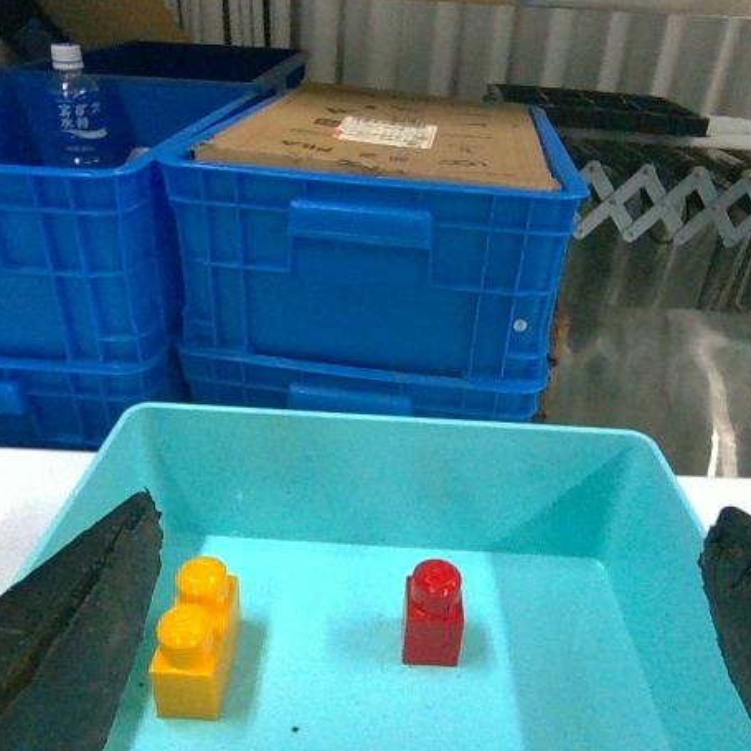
[request] Would a block dropped immediately to the image-left of the yellow two-stud brick located at (193,636) crowd the space between the yellow two-stud brick located at (193,636) and the red block located at (431,614)?
[reply] no
[request] Is this statement true or false: the red block located at (431,614) is not to the left of the yellow two-stud brick located at (193,636)?
[reply] true
